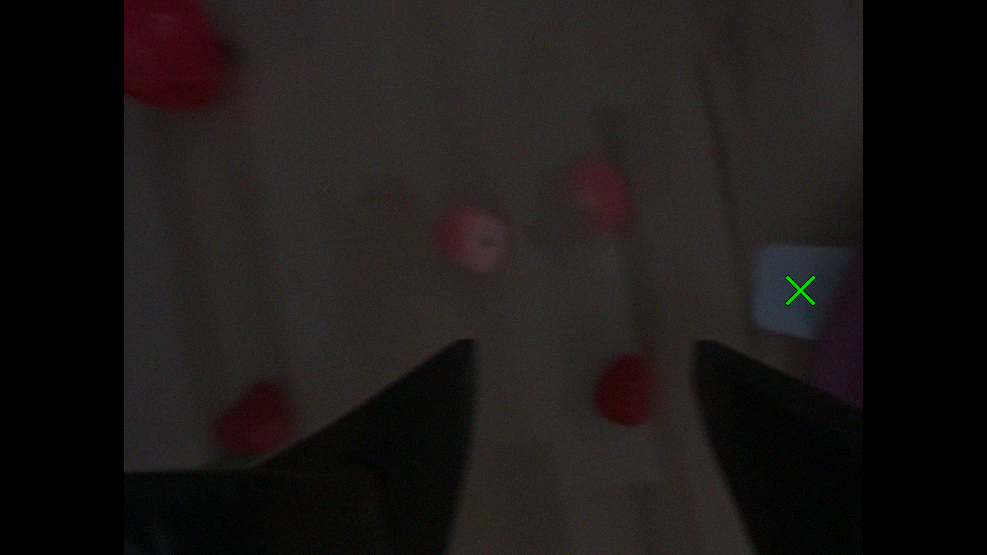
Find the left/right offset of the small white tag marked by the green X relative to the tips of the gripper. Right by 8.0 cm.
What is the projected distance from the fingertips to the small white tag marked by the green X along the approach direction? 7.4 cm.
